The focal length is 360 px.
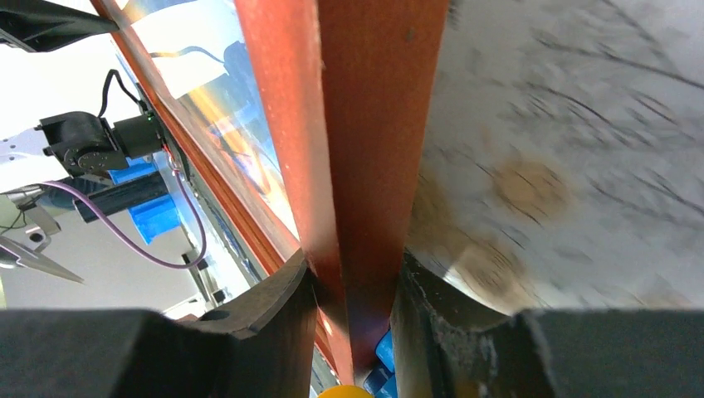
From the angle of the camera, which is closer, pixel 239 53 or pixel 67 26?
pixel 239 53

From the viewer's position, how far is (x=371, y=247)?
0.303 feet

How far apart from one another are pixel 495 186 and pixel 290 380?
0.079 m

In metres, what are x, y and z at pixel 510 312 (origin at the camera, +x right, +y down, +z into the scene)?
(0.055, 0.039, 0.128)

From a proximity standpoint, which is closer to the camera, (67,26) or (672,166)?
(672,166)

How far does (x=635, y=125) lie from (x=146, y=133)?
0.632m

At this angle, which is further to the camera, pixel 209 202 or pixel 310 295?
pixel 209 202

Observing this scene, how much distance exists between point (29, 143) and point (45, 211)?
1.853 ft

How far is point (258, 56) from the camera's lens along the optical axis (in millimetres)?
63

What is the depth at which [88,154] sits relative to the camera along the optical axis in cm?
50.9

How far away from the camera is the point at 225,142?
0.263m

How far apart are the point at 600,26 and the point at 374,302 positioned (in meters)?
0.092

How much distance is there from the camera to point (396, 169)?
0.077 metres

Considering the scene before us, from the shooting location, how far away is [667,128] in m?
0.071

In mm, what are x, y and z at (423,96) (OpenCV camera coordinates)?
(13, -20, 67)

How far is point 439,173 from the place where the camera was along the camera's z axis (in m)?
0.128

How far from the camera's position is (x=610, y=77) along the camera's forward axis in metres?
0.076

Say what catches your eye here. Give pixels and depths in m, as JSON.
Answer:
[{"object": "rail", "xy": [365, 124], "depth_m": 0.064}]
